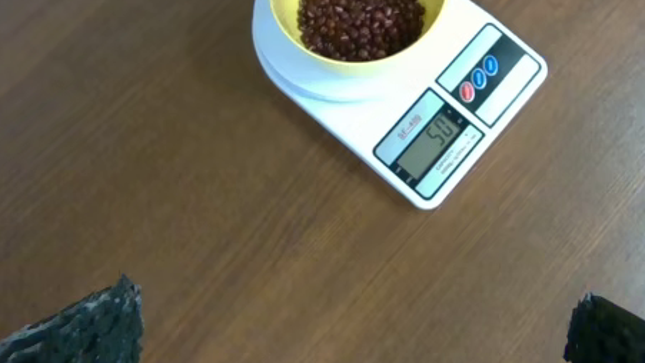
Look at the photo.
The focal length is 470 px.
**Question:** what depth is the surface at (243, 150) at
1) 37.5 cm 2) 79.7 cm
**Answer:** 1)

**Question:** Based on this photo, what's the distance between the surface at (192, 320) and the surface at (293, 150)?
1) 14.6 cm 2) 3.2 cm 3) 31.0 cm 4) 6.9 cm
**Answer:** 1)

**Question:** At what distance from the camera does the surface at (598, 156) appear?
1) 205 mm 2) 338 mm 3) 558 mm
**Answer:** 2)

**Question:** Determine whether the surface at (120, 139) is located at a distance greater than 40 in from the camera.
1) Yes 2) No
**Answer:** 2)

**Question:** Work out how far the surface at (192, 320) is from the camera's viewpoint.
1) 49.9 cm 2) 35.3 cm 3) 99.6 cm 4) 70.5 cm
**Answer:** 2)

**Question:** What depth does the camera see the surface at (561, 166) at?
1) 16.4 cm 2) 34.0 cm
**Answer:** 2)

